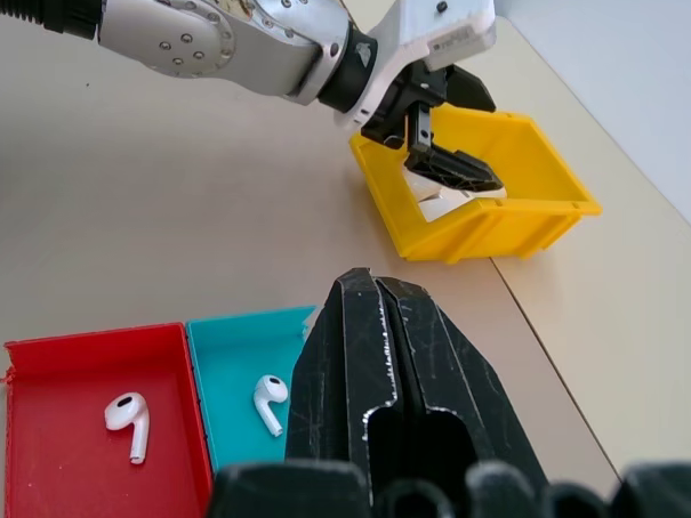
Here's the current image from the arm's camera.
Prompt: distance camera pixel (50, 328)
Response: approximately 230 mm

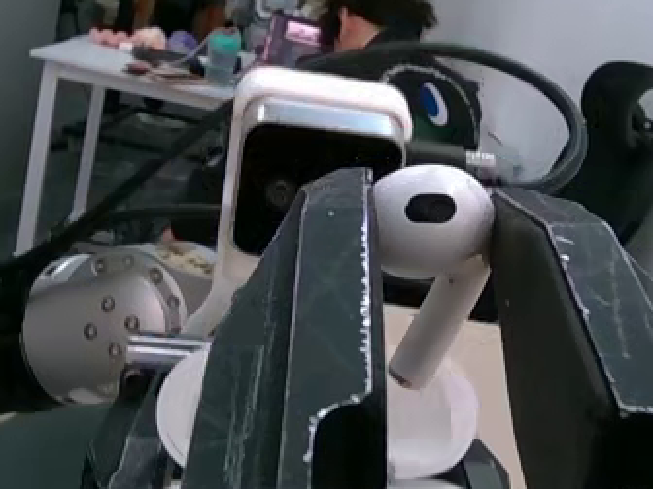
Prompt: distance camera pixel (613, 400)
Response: approximately 61 mm

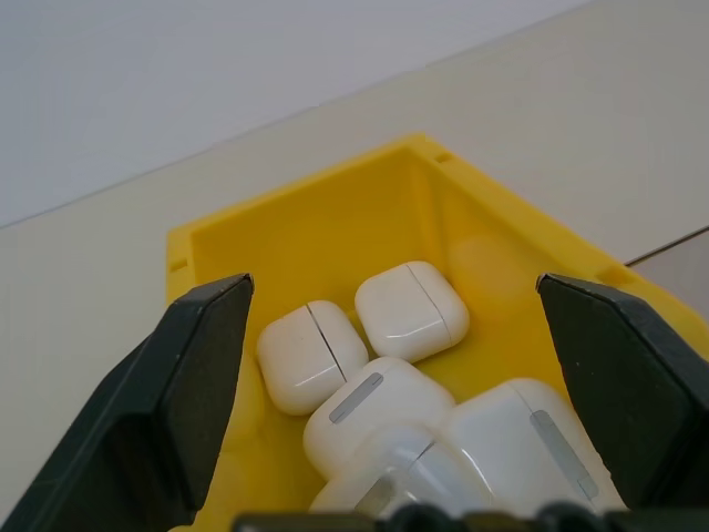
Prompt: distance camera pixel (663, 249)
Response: approximately 224 mm

